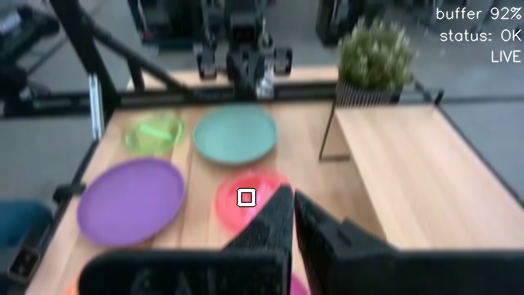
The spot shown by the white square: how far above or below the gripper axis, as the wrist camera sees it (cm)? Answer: down: 22.0
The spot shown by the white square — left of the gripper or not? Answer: yes
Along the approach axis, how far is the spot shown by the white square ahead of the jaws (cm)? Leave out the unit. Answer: 36.5
